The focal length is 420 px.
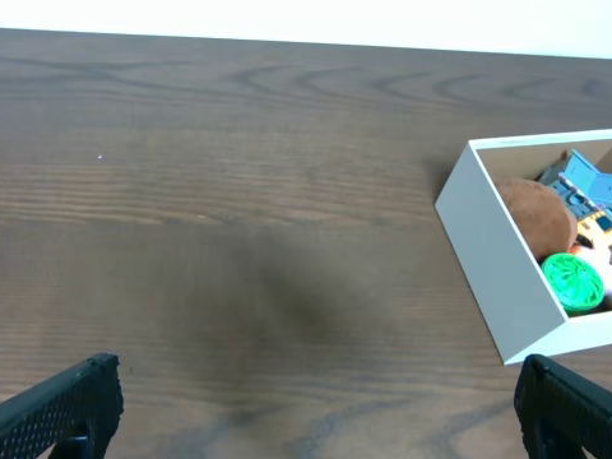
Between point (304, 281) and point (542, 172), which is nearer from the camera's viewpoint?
point (304, 281)

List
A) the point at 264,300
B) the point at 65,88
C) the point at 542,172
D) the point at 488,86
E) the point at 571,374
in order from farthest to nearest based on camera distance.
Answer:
1. the point at 488,86
2. the point at 65,88
3. the point at 542,172
4. the point at 264,300
5. the point at 571,374

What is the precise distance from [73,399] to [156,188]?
1.330 feet

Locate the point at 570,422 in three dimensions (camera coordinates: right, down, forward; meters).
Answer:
(0.050, 0.037, 0.077)

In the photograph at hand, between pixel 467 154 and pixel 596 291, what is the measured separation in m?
0.160

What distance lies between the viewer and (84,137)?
1.623 feet

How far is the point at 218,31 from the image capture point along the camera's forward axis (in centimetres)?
61.6

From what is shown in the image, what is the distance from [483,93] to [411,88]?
0.109 meters

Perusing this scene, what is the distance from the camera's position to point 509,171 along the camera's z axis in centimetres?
42.3

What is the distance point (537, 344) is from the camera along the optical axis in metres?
0.334

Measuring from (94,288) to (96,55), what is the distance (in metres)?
0.374

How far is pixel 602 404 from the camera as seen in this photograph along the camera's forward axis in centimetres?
6.9

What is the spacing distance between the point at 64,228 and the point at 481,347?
42.4 cm

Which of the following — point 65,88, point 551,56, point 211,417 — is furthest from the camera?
point 551,56

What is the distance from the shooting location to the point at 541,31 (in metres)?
0.632

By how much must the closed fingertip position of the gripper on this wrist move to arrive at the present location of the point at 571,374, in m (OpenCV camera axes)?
(0.052, -0.005, -0.015)

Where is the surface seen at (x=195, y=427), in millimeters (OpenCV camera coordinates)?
(-87, 156, 326)

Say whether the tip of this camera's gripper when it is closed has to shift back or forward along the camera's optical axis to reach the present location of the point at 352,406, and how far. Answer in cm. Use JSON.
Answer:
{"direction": "forward", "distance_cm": 24.8}

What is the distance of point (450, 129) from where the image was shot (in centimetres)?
55.0

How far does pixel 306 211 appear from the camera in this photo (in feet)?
1.496

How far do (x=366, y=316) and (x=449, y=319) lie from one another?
81 millimetres

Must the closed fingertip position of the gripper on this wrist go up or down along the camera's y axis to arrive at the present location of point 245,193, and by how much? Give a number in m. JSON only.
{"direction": "up", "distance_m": 0.074}

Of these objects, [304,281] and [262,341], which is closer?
[262,341]

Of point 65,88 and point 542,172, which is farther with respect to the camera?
point 65,88

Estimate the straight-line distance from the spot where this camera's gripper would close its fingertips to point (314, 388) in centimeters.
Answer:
27.4

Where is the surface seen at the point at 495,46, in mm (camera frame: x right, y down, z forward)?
(302, -292, 652)

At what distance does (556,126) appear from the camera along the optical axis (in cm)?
57.0
